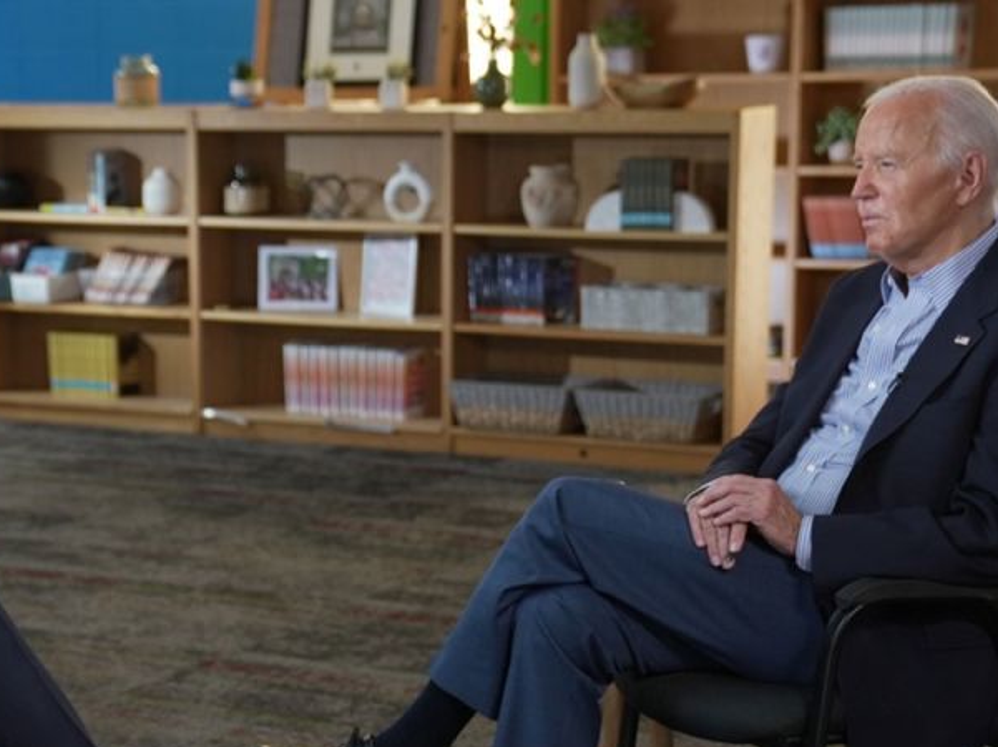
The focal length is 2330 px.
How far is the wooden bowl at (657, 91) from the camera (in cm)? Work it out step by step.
Edge pixels: (607, 91), (697, 90)
Actual size ≈ 29.2 cm
Size in the image = √((697 − 607)² + (91 − 90)²) = 90 px
Distance = focal length × actual size ÷ size in the image = 2330 × 29.2 ÷ 90 = 756.0 cm
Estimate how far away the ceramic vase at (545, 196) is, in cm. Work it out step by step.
Edge pixels: (548, 163), (548, 229)
Actual size ≈ 21.5 cm
Size in the image = 229 − 163 = 66 px
Distance = focal length × actual size ÷ size in the image = 2330 × 21.5 ÷ 66 = 759.0 cm
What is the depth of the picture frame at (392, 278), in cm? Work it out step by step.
Edge pixels: (390, 237), (390, 320)
Actual size ≈ 28.7 cm
Size in the image = 320 − 237 = 83 px
Distance = focal length × actual size ÷ size in the image = 2330 × 28.7 ÷ 83 = 805.7 cm
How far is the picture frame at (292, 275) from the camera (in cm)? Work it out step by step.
Edge pixels: (256, 278), (339, 278)
Actual size ≈ 29.6 cm
Size in the image = 339 − 256 = 83 px
Distance = focal length × actual size ÷ size in the image = 2330 × 29.6 ÷ 83 = 830.9 cm
